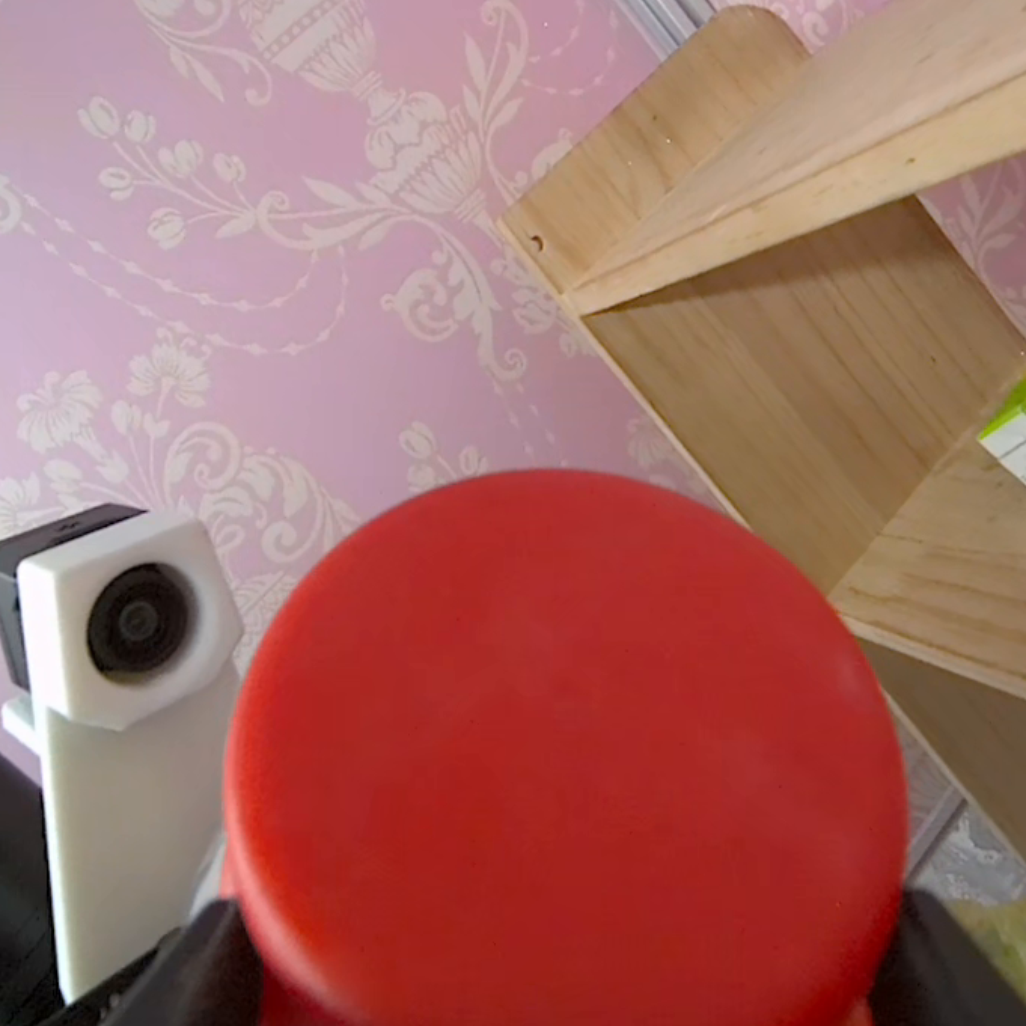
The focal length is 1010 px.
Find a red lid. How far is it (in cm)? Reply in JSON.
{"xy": [562, 788], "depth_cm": 8.2}
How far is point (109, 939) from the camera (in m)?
0.204
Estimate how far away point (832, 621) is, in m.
0.094
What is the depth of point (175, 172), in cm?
65.5
